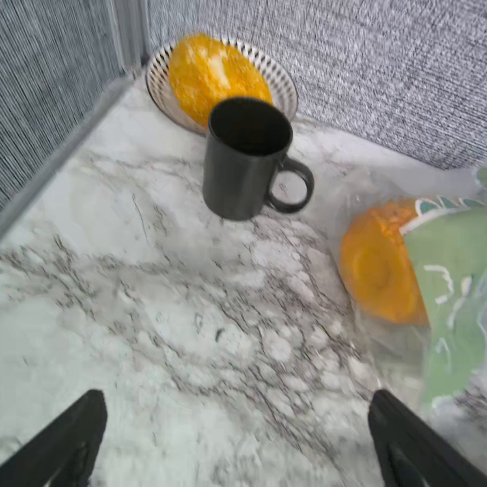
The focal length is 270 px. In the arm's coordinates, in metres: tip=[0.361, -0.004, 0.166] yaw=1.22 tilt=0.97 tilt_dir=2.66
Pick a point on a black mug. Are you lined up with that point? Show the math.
Black mug: pixel (249, 130)
Spot straight below the gripper: (197, 403)
Error right in the picture ≈ 0.035 m
Error up in the picture ≈ 0.239 m
Picture right, in the arm's axes = (cos(yaw), sin(yaw)) = (cos(1.22), sin(1.22)) = (0.344, 0.939)
Picture up, in the arm's axes = (-sin(yaw), cos(yaw)) = (-0.939, 0.344)
Move = error right × picture right + error up × picture up = 0.035 × (0.344, 0.939) + 0.239 × (-0.939, 0.344) = (-0.212, 0.115) m
New position = tip + move = (0.361, -0.004) + (-0.212, 0.115) = (0.149, 0.111) m
Distance to move = √((-0.212)² + 0.115²) = 0.241 m
Lined up (within 0.02 m)? 0.241 ≥ 0.02, so no
